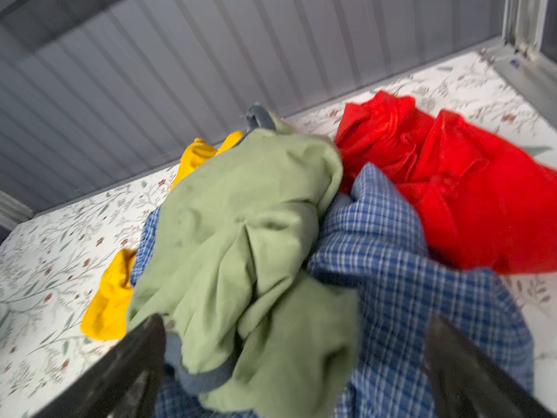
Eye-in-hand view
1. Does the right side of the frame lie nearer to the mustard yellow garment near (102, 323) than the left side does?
No
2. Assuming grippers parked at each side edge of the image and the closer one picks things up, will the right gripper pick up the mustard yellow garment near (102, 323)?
No
